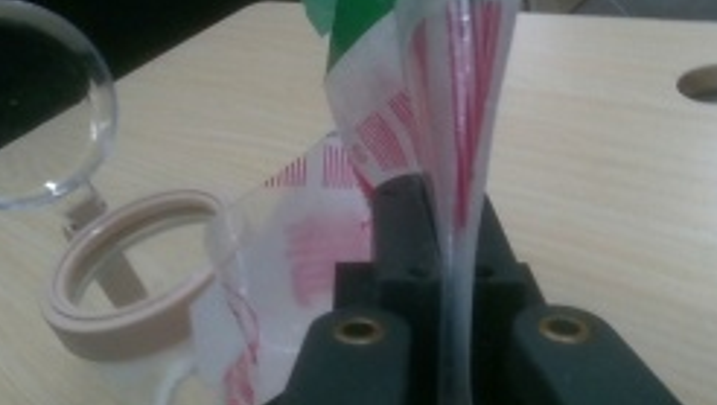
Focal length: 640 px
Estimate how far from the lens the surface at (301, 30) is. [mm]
Roughly 631 millimetres.
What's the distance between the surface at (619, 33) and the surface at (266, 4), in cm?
That's roughly 41 centimetres.
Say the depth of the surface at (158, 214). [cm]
26 centimetres or so.
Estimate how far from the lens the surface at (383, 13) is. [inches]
Close to 5 inches.
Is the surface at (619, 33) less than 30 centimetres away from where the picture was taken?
No.
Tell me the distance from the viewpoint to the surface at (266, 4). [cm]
That's 73 centimetres.
